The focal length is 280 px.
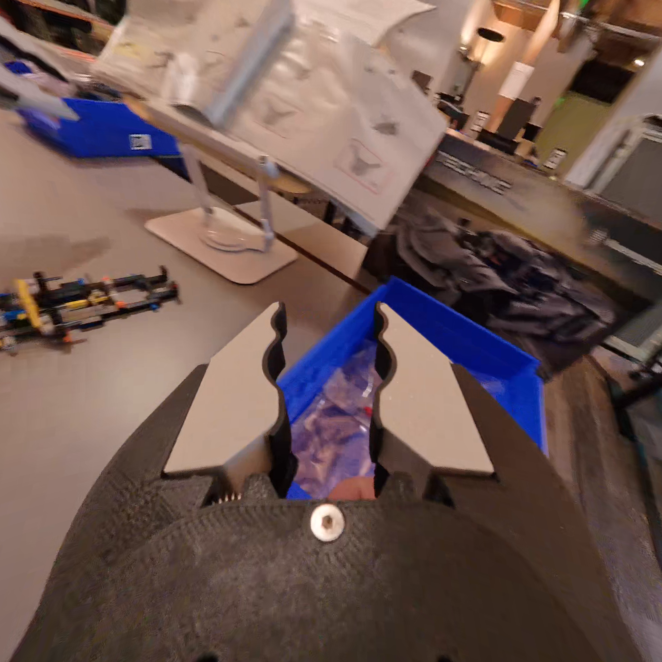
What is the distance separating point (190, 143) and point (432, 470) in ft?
1.62

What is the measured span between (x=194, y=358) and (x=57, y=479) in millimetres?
147

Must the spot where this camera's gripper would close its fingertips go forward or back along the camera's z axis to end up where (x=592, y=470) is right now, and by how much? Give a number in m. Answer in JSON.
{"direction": "forward", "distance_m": 1.224}

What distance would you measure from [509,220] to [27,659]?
482 millimetres

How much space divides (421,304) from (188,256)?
374 millimetres

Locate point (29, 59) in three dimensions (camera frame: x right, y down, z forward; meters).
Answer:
(-0.348, -0.313, 0.320)

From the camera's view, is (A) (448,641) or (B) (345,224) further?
(B) (345,224)

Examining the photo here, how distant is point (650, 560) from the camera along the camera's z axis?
44.49 inches

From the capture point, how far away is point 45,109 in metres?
0.33

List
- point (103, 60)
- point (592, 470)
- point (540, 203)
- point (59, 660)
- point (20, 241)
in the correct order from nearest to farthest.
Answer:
point (59, 660) < point (540, 203) < point (20, 241) < point (103, 60) < point (592, 470)

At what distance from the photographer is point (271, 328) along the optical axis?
109 millimetres

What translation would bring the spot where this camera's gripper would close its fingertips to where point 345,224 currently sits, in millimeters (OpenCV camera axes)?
(115, -845, 2092)

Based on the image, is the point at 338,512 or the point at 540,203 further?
the point at 540,203

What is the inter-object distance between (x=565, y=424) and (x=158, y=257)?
204.9 centimetres

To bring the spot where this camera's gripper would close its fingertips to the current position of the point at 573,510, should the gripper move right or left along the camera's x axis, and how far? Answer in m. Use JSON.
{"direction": "right", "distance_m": 0.048}

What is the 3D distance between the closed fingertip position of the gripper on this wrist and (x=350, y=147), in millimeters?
286

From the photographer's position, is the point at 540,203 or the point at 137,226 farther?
the point at 137,226

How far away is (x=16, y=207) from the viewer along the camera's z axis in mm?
414

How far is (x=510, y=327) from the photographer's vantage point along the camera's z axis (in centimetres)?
41.5

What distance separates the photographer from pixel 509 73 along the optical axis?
477.7 cm

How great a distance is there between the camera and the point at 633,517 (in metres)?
1.25

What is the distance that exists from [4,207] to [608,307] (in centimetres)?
82.6

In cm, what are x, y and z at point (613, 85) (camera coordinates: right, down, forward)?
(485.2, -421.9, 476.9)

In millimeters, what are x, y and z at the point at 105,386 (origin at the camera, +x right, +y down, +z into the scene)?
(-222, 55, 274)

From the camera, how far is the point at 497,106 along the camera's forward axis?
4.89 m

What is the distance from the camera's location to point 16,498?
202 mm

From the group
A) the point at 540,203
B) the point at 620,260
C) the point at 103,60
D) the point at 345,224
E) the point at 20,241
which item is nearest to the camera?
the point at 620,260
